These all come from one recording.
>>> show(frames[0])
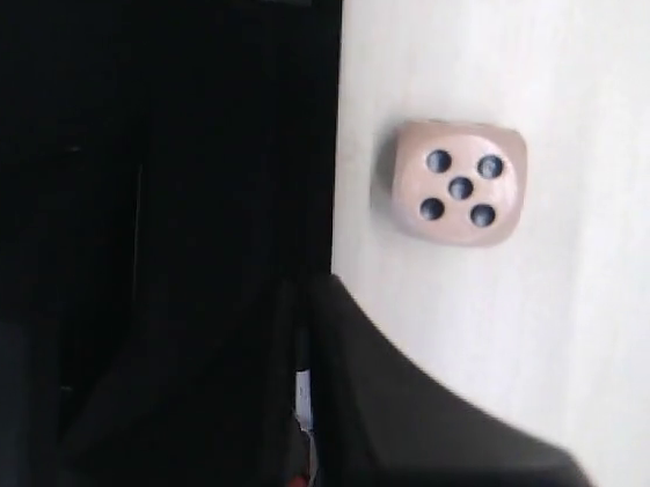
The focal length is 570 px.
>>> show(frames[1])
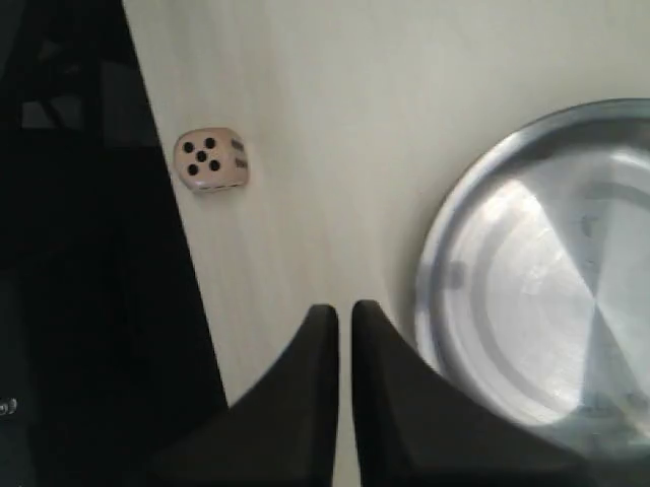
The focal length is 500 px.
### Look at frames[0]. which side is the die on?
right

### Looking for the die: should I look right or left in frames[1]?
left

